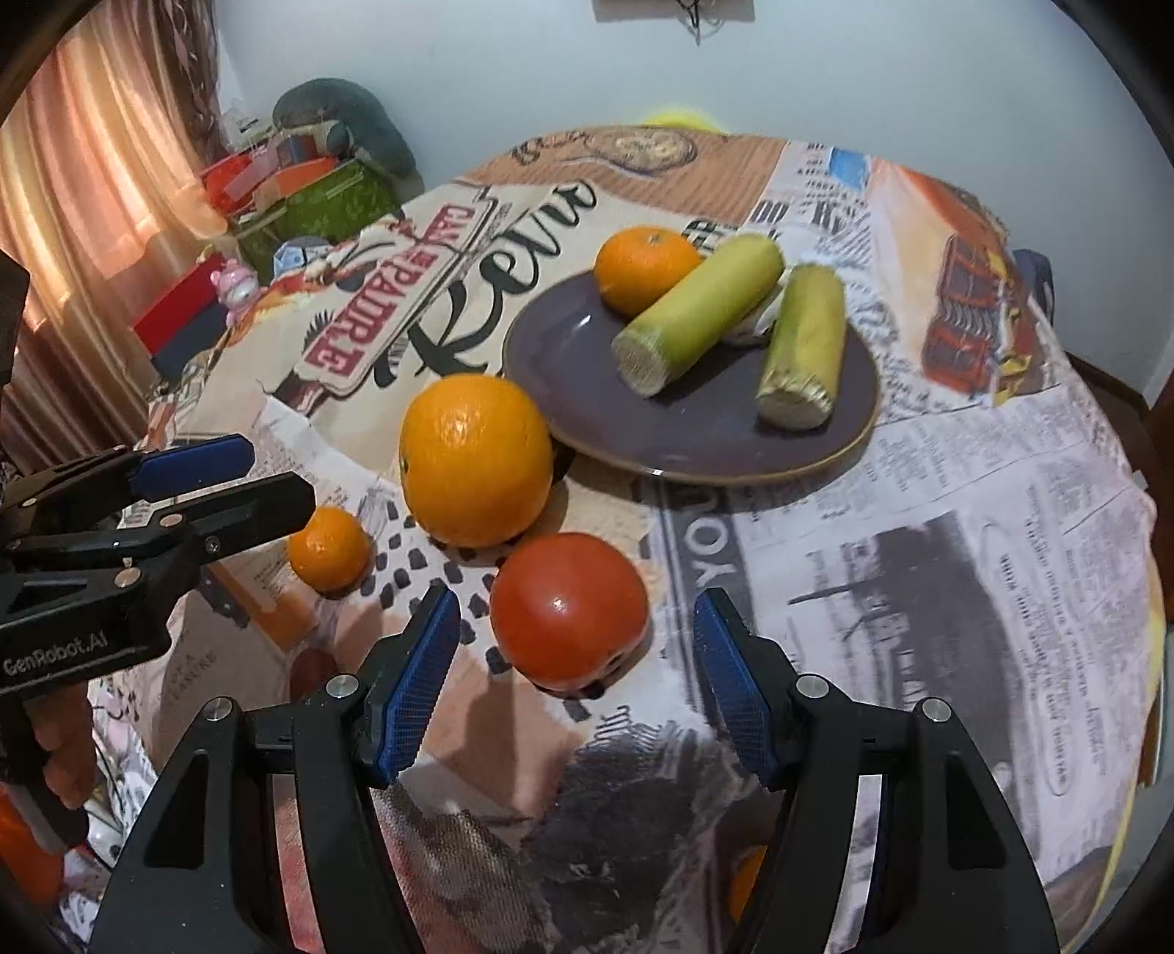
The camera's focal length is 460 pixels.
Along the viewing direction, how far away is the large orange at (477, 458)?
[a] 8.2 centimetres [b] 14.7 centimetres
[b] 14.7 centimetres
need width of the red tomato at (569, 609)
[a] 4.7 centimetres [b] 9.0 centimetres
[a] 4.7 centimetres
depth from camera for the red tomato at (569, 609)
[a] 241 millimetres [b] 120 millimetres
[b] 120 millimetres
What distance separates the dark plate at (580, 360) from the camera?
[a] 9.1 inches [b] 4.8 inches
[a] 9.1 inches
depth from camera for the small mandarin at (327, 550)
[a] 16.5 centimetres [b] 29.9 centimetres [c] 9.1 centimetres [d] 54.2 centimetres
[a] 16.5 centimetres
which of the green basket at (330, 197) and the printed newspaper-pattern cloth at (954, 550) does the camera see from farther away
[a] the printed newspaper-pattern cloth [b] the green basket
[b] the green basket
